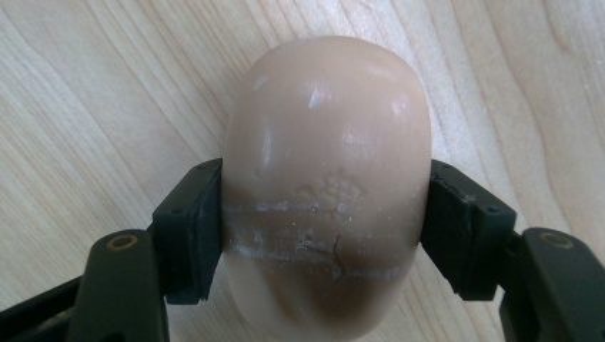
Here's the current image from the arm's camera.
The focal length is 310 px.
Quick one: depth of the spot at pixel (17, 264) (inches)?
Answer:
4.4 in
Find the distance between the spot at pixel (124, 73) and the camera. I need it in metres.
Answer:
0.096 m
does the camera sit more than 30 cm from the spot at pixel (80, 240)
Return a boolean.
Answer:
false
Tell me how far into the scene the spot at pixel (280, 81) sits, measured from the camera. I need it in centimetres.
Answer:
7.3 cm
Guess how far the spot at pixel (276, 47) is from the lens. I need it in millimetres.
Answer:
91 mm
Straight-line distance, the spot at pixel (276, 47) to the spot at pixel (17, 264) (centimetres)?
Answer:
12.0 cm
